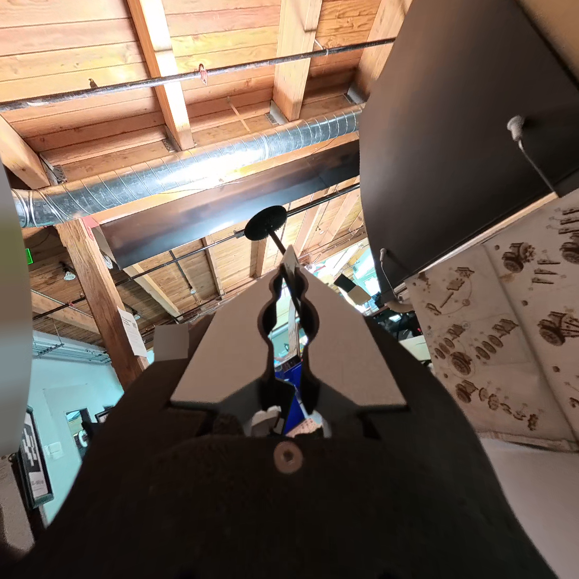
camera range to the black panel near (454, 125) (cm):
26.6
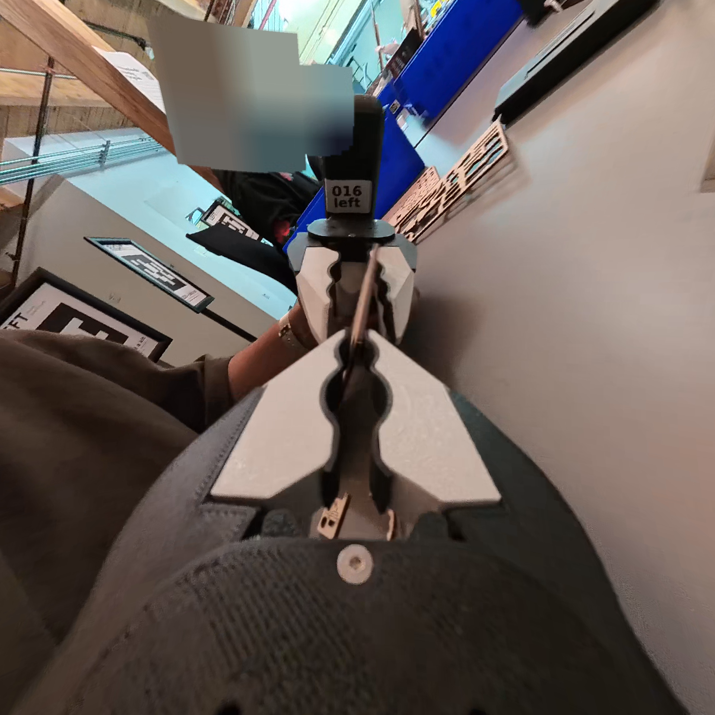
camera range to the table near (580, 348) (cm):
13.6
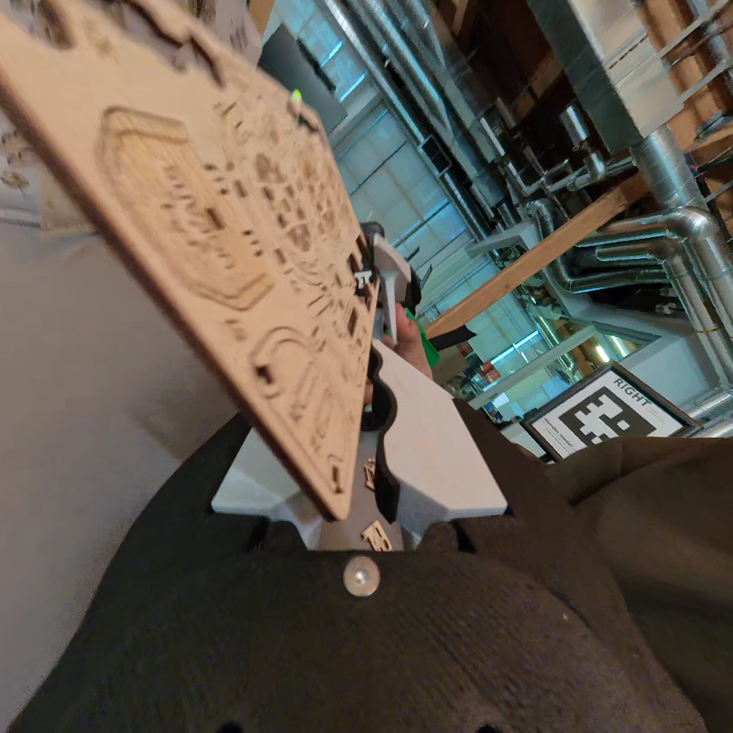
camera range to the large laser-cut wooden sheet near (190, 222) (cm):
4.7
